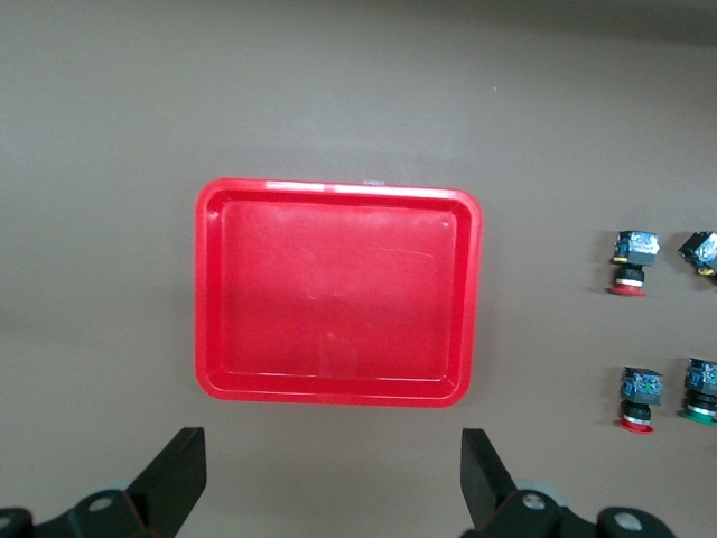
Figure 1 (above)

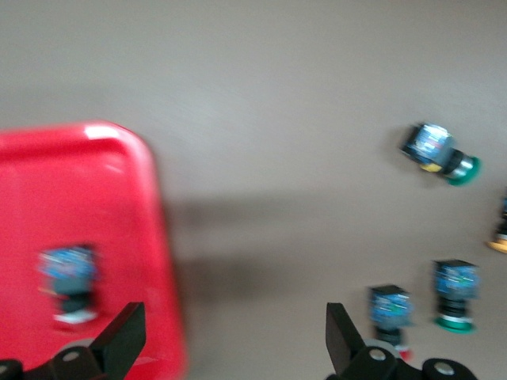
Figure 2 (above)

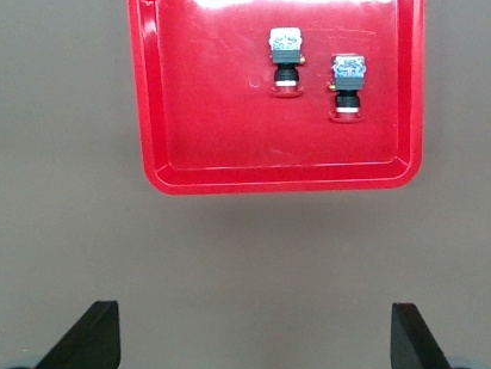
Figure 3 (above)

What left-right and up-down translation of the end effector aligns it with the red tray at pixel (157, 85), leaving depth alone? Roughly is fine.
left 6 in, then up 4 in

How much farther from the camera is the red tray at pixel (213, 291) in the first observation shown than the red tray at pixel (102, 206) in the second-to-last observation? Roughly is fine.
9 in

